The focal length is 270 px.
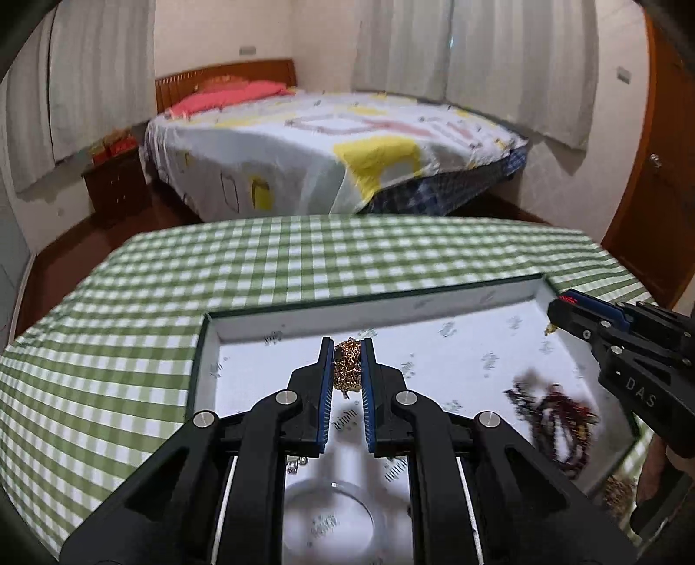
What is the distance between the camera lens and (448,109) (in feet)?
4.152

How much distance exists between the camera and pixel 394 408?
0.072 m

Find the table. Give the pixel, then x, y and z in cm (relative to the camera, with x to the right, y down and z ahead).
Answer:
[130, 330], at (-22.5, 5.3, 20.6)

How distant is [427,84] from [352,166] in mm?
1483

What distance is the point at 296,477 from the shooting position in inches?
5.13

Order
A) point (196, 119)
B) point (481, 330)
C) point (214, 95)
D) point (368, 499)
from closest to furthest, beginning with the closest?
point (368, 499), point (481, 330), point (196, 119), point (214, 95)

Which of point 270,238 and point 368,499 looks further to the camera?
point 270,238

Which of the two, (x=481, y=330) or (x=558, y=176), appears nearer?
(x=481, y=330)

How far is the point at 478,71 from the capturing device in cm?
106.0

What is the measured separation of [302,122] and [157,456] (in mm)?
676

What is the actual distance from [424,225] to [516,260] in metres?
0.148

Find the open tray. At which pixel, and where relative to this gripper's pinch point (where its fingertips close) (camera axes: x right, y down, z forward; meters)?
(417, 299), offset (0.057, -0.019, 0.083)

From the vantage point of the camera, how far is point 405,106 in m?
1.140

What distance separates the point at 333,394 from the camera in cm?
17.7

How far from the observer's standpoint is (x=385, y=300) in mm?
207

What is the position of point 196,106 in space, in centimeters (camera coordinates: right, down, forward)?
(-100.6, -115.0, 128.1)

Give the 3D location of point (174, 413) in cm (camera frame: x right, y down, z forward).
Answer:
(-13.1, 10.0, 15.2)

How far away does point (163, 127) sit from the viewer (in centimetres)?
105.4

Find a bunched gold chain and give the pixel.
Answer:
[346,367]

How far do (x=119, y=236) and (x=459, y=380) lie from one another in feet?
6.146
